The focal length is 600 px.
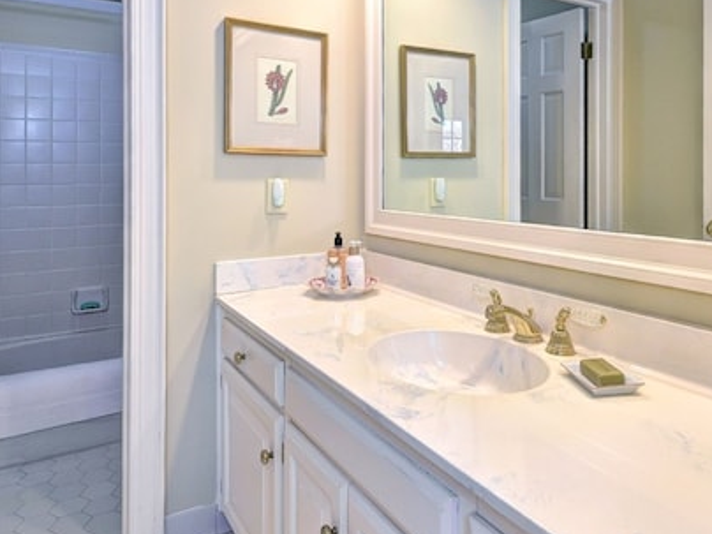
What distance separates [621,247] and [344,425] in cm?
64

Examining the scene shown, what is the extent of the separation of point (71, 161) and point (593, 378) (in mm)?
2945

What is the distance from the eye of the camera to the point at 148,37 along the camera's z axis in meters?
1.73

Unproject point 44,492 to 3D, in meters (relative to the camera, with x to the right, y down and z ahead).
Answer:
(-1.15, 0.84, 2.28)

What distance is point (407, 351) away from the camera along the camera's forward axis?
54.4 inches

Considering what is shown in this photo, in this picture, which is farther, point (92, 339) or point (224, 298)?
point (92, 339)

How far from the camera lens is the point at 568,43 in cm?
135

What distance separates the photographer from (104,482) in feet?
7.70

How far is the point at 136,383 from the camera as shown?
71.3 inches

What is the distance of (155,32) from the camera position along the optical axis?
174 cm

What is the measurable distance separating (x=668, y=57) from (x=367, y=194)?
1111 millimetres

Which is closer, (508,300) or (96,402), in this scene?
(508,300)

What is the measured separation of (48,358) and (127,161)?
1842 mm

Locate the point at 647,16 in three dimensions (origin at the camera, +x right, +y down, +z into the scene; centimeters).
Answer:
(58, -49, 115)

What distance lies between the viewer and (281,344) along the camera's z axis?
1327mm

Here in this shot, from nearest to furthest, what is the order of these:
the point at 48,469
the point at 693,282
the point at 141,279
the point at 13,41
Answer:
1. the point at 693,282
2. the point at 141,279
3. the point at 48,469
4. the point at 13,41

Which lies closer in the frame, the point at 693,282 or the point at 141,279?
the point at 693,282

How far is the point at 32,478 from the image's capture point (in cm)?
239

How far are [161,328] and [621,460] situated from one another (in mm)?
1424

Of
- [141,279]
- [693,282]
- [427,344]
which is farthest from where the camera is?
[141,279]

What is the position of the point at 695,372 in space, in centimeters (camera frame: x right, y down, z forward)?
(58, 18, 98)

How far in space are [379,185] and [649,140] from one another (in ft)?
3.28

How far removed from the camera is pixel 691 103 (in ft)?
3.50
